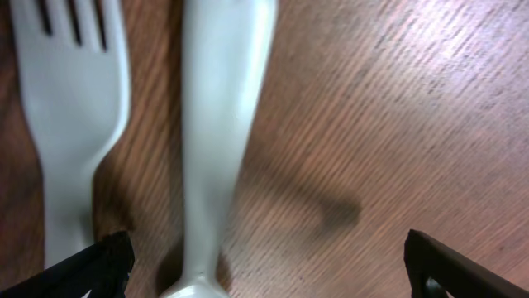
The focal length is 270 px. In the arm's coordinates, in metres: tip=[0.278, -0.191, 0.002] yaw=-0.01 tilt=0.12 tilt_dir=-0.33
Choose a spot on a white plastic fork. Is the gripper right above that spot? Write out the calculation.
White plastic fork: at (74, 74)
Spot straight below the gripper: (258, 224)
Gap right in the image: about -0.047 m
Gap up in the image: about 0.060 m
Image right, in the arm's axes = (cos(yaw), sin(yaw)) = (cos(-0.01), sin(-0.01)) = (1.000, -0.010)
Image up, in the arm's axes = (-sin(yaw), cos(yaw)) = (0.010, 1.000)
Move = gap right * image right + gap up * image up = -0.047 * (1.000, -0.010) + 0.060 * (0.010, 1.000) = (-0.046, 0.060) m
Target = tip + move = (0.278, -0.191) + (-0.046, 0.060) = (0.232, -0.131) m
Distance to move = sqrt((-0.046)^2 + 0.060^2) = 0.076 m
Lined up (within 0.02 m)? 0.076 >= 0.02, so no
